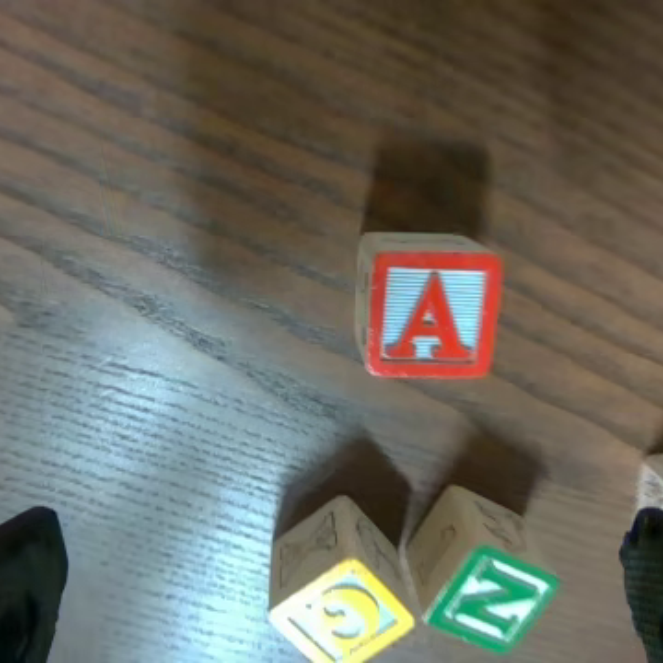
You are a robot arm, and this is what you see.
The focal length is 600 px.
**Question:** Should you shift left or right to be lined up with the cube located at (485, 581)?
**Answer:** Right

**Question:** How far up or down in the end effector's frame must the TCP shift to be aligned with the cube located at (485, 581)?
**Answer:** 0.059 m down

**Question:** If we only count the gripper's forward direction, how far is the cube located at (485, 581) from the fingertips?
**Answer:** 0.045 m

